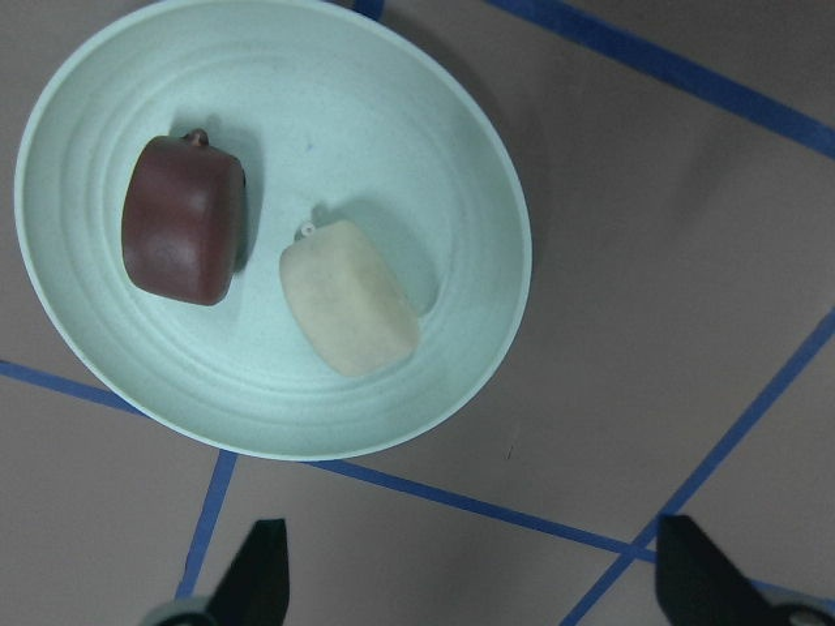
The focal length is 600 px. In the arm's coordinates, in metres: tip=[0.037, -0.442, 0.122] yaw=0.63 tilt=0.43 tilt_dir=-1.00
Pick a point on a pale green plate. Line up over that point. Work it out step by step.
Pale green plate: pixel (343, 123)
Going straight down, the gripper lands at: (455, 304)
Gap right in the picture: about -0.044 m
Gap up in the picture: about 0.078 m
Picture right, in the arm's axes = (cos(yaw), sin(yaw)) = (cos(0.63), sin(0.63)) = (0.808, 0.589)
Picture up, in the arm's axes = (-sin(yaw), cos(yaw)) = (-0.589, 0.808)
Move = gap right * picture right + gap up * picture up = -0.044 * (0.808, 0.589) + 0.078 * (-0.589, 0.808) = (-0.081, 0.037) m
Target = tip + move = (0.037, -0.442) + (-0.081, 0.037) = (-0.044, -0.405) m
Length of the move = sqrt((-0.081)^2 + 0.037^2) = 0.089 m
Lined up already (within 0.02 m)? 0.089 >= 0.02, so no
